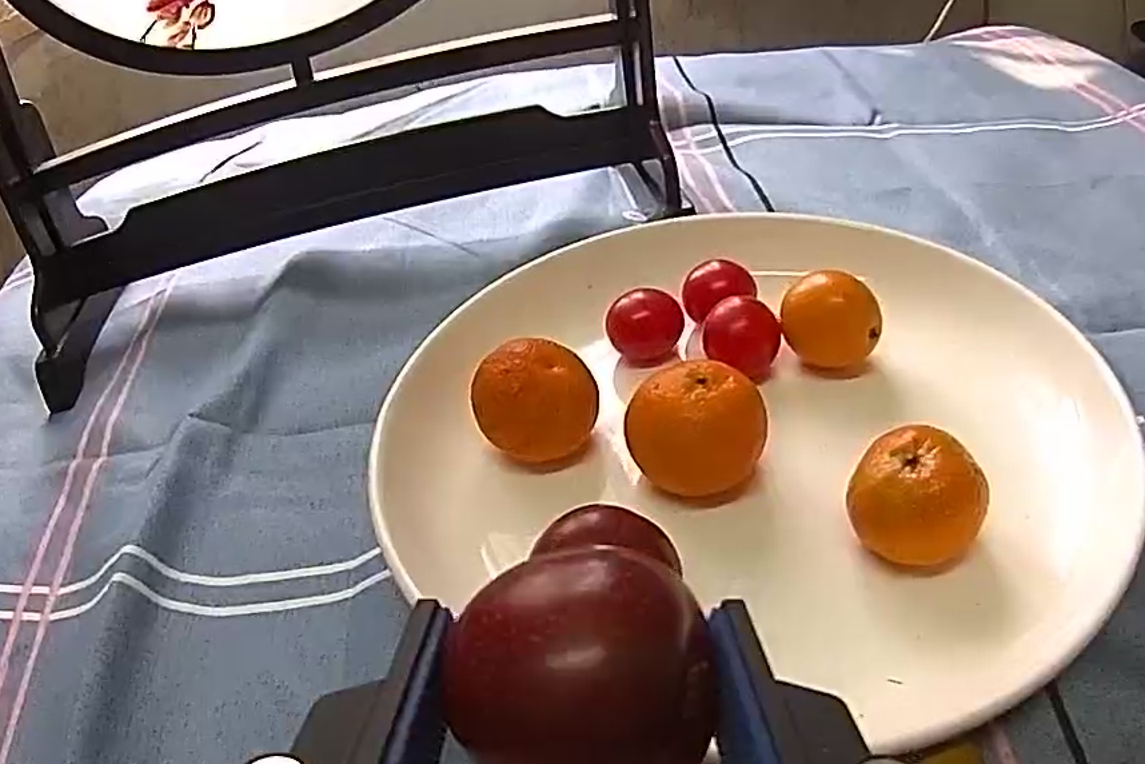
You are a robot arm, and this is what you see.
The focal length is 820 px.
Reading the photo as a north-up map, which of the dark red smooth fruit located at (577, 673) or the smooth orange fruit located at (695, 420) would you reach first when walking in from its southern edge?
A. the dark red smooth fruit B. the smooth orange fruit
A. the dark red smooth fruit
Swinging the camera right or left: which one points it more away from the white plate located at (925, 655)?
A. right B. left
B. left
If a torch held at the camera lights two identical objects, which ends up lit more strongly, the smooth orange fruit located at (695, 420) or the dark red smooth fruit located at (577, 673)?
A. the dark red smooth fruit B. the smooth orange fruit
A. the dark red smooth fruit
